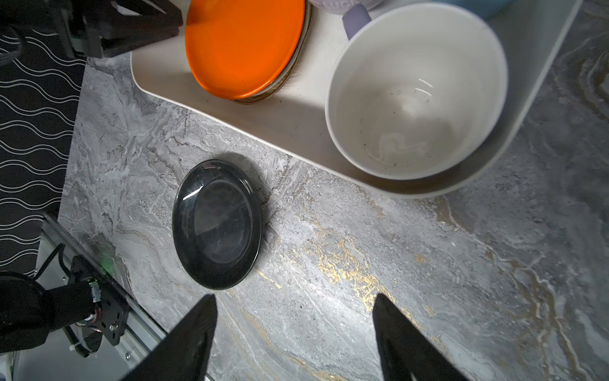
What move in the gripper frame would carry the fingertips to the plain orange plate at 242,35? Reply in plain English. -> Go 2.2 inches left, 4.8 inches up and 9.1 inches forward.
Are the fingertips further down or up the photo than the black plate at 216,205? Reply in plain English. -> The fingertips are further down in the photo.
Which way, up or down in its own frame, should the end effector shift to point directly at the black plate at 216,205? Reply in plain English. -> To aim directly at the black plate at 216,205, the end effector must shift, in its own frame, down.
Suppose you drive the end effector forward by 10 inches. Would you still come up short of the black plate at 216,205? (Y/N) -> N
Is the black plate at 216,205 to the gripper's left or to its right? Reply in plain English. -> Looks like left.
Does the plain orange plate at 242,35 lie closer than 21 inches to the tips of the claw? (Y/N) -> Y
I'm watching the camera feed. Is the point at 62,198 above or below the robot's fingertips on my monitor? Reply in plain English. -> In the image, the point at 62,198 is above the robot's fingertips.
